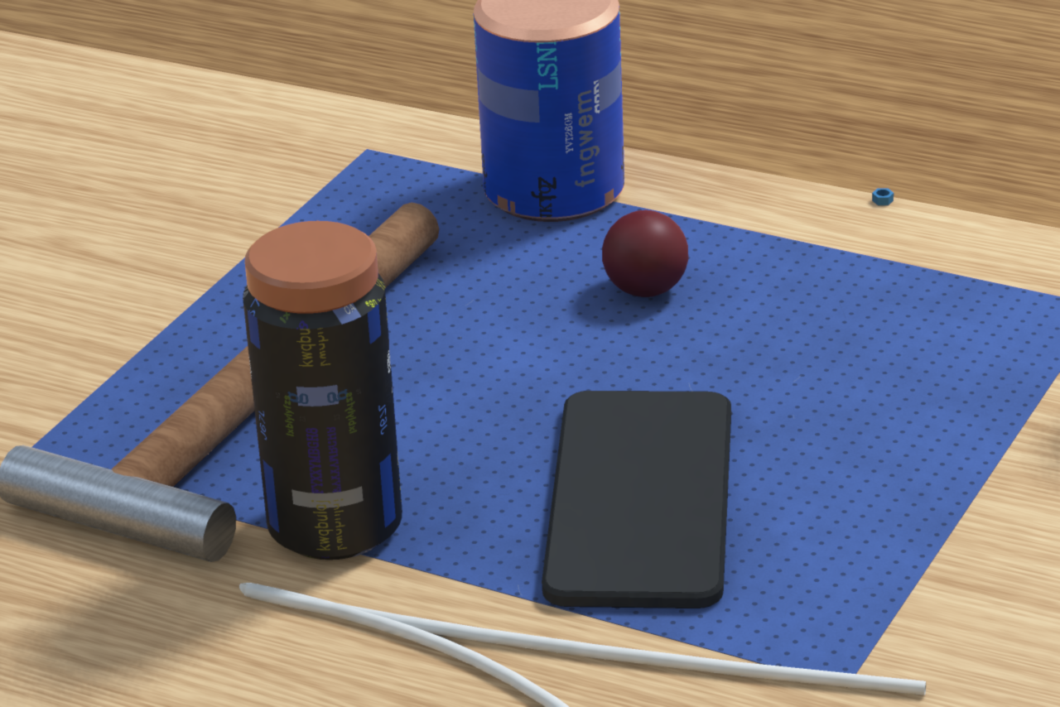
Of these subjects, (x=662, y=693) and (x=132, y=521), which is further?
(x=132, y=521)

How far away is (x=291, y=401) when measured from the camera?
1.339 m

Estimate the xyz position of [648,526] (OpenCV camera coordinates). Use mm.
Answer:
(52, 76, 1385)

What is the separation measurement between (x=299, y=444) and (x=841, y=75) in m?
2.126

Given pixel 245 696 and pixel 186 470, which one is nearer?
pixel 245 696

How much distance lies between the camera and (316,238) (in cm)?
134.2

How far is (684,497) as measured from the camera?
4.602ft

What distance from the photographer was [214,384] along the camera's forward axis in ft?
4.812

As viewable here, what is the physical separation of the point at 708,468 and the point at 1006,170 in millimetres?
1851

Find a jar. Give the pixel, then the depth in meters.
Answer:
(322, 389), 1.334 meters

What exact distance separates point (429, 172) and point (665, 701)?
1.538ft

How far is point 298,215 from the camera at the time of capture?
1650mm

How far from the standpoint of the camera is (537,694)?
4.247 ft

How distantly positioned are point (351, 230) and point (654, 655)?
0.221 m

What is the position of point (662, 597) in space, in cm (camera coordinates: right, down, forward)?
(5.6, 10.4, 134.4)

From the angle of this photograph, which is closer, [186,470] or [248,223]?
[186,470]

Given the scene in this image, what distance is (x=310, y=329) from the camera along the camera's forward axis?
131.8cm

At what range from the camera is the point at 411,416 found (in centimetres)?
148.3
